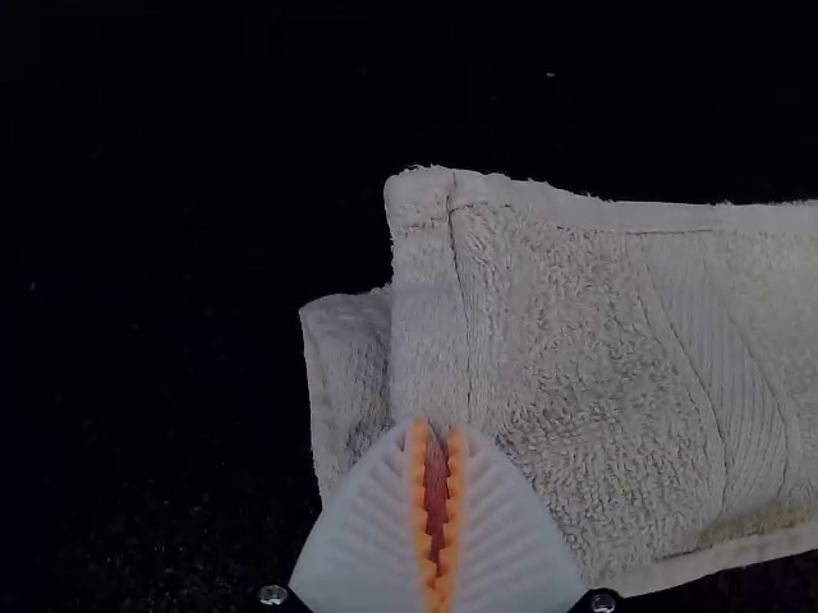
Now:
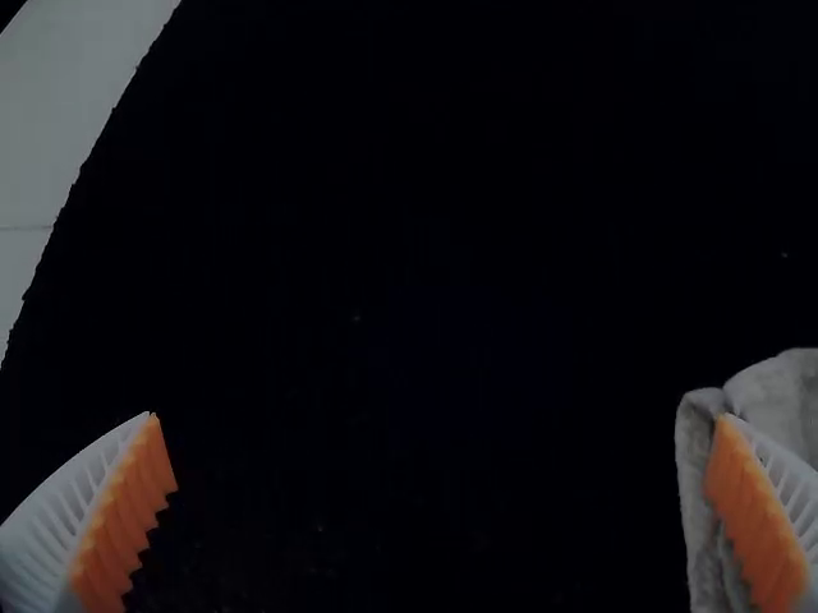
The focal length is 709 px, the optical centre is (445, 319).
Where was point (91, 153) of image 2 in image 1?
out of view
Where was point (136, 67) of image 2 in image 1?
out of view
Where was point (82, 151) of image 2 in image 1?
out of view
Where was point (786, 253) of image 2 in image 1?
[553, 71]
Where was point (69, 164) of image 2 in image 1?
out of view
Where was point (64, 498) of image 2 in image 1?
on the gripper
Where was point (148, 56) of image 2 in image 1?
out of view
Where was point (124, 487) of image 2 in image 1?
on the gripper
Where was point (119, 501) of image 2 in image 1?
on the gripper
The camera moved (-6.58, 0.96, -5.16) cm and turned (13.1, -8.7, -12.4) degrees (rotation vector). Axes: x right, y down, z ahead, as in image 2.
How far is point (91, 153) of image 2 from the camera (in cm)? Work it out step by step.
Match in image 1: out of view, so can't triangulate
Estimated depth: about 30.0 cm
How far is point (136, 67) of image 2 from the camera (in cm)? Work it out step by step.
Match in image 1: out of view, so can't triangulate
Estimated depth: about 34.6 cm
